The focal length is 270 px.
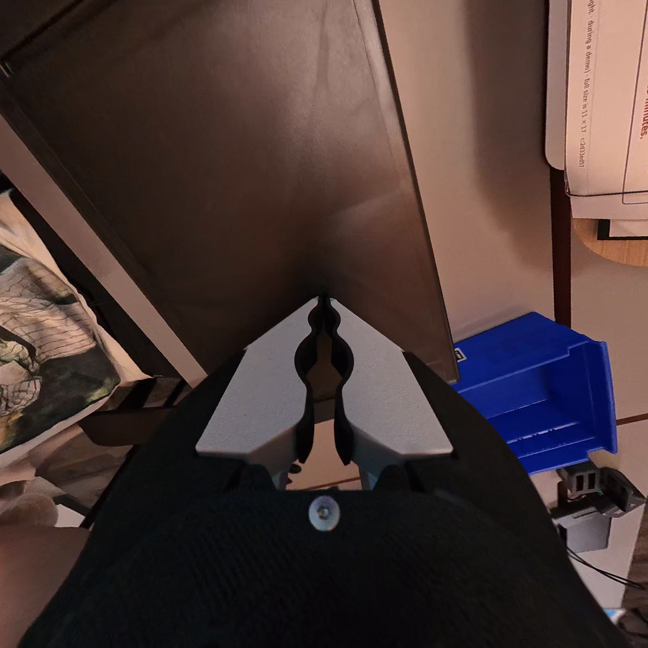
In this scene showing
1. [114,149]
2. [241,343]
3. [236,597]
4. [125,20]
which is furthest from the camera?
[241,343]

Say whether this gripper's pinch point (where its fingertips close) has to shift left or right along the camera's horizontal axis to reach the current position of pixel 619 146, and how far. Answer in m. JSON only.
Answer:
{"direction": "right", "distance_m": 0.203}

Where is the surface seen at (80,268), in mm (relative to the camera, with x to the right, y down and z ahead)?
(-384, -87, 428)

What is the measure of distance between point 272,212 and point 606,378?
413 mm

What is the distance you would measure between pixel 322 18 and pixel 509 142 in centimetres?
28.8

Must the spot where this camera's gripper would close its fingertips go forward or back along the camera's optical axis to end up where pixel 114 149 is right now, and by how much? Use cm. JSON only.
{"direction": "back", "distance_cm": 3.2}

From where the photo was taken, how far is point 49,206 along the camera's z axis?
33.7 centimetres

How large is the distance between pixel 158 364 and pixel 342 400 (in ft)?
1.818

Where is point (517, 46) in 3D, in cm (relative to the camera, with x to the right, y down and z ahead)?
(18.1, -25.9, 25.4)

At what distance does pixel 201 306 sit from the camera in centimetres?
15.9

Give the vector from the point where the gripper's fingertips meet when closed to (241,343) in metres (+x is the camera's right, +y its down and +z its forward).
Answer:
(-0.052, 0.026, 0.018)

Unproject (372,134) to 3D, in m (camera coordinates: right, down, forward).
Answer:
(0.021, -0.081, 0.116)

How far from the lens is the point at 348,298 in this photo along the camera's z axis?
15.4cm

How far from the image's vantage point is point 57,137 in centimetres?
11.9

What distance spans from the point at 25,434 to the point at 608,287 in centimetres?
82.3

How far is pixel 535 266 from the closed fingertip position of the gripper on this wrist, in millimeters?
348

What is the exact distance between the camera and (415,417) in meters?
0.072

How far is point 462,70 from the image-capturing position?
264 mm

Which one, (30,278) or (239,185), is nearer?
(239,185)

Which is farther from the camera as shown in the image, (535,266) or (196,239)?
(535,266)

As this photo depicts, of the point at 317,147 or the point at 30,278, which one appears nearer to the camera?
the point at 317,147

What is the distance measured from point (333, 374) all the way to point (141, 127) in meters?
0.158

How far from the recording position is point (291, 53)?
104mm

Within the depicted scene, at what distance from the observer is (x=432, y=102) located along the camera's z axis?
0.276 m

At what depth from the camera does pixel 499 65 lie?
26.1 centimetres

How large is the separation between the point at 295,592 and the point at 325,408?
154 millimetres

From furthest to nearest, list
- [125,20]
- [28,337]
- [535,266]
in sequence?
[28,337] → [535,266] → [125,20]
